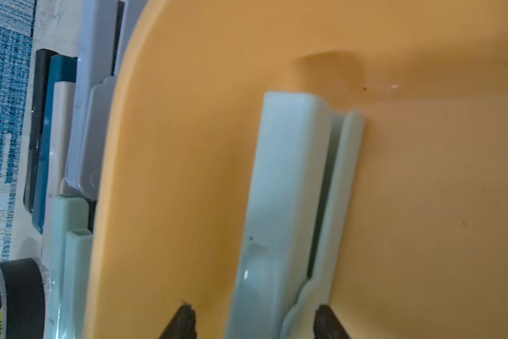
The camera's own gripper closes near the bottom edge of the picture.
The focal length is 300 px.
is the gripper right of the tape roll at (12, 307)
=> yes
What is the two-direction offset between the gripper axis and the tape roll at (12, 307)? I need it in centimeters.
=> Go 23.5 centimeters to the left and 16.1 centimeters down.
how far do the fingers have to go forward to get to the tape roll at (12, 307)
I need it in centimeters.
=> I'd say 13.2 centimeters.
